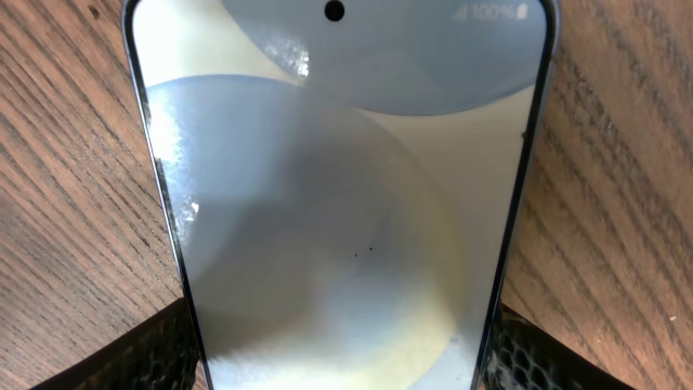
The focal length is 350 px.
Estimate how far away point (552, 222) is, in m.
0.085
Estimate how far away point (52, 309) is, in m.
0.100
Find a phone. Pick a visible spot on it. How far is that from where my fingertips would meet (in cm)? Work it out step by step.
Where the fingertips would meet: pixel (344, 319), depth ≈ 9.5 cm
Phone: pixel (342, 113), depth ≈ 6.6 cm
Ahead = object depth - fingertip depth = 6.6 - 9.5 = -2.9 cm
Right of the fingertips ≈ 0.0 cm
Down from the fingertips ≈ -4.9 cm
Distance = √(ahead² + right² + down²) = √((-2.9)² + 0.0² + (-4.9)²) = 5.7 cm
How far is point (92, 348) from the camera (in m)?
0.106
